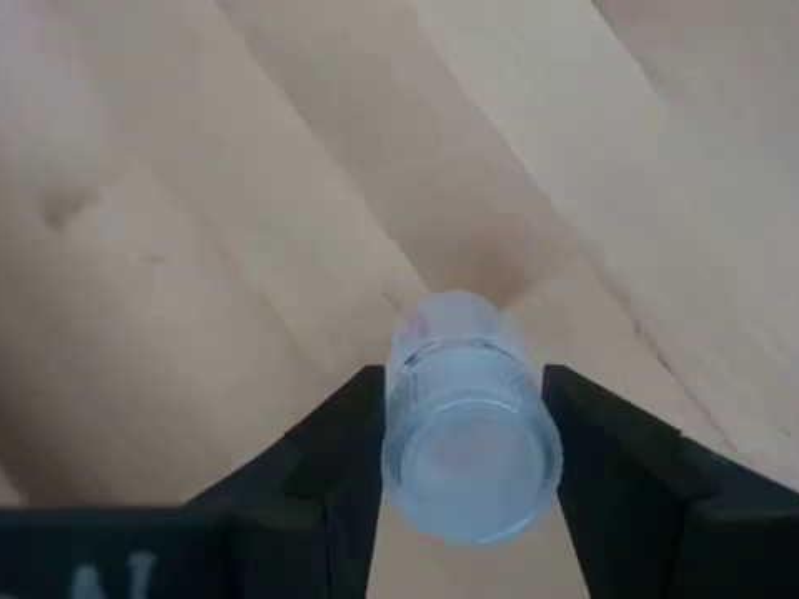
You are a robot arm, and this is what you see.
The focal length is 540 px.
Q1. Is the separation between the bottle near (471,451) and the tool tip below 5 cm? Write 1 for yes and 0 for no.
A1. 1

